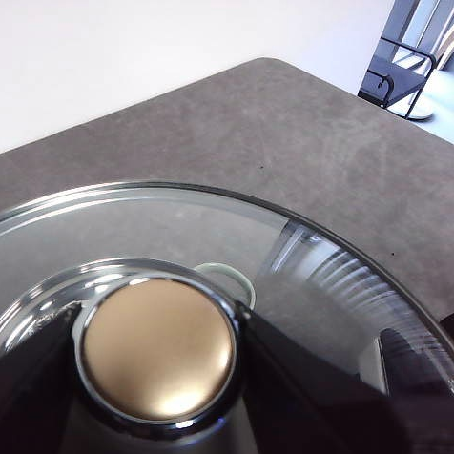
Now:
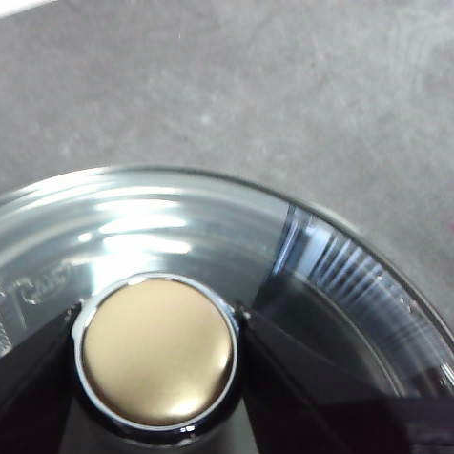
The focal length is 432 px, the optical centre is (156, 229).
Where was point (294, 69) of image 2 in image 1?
[247, 170]
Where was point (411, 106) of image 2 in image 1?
[335, 195]
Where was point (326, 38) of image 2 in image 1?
[274, 146]
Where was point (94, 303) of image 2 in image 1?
moved
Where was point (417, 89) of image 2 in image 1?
[341, 182]
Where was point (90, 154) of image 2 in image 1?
[97, 236]
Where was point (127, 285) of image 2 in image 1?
moved
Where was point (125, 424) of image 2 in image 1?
moved
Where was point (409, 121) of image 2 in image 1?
[332, 206]
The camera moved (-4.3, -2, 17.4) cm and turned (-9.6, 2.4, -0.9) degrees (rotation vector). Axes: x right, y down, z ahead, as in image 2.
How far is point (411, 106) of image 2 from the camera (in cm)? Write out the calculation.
Same point in image 1: (335, 195)
Lens distortion: small
Corrected for the turn = (335, 195) rotated by (9.6, -2.4, 0.9) degrees = (320, 124)
Disparity in x = 320 - 411 = -91 px
Pixels from centre = 320 - 156 = 164 px
Depth = (focal length * move right - pixels from centre * move ahead) / disparity = (432 * (-4.3) - 164 * 17.4) / (-91) = (-1857.6 - 2853.6) / (-91) = -4711.2 / (-91) = 51.8 cm
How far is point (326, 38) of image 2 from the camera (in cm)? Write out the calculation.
Same point in image 1: (274, 146)
Lens distortion: small
Corrected for the turn = (274, 146) rotated by (9.6, -2.4, 0.9) degrees = (262, 71)
Disparity in x = 262 - 326 = -64 px
Pixels from centre = 262 - 156 = 106 px
Depth = (focal length * move right - pixels from centre * move ahead) / disparity = (432 * (-4.3) - 106 * 17.4) / (-64) = (-1857.6 - 1844.4) / (-64) = -3702 / (-64) = 57.8 cm
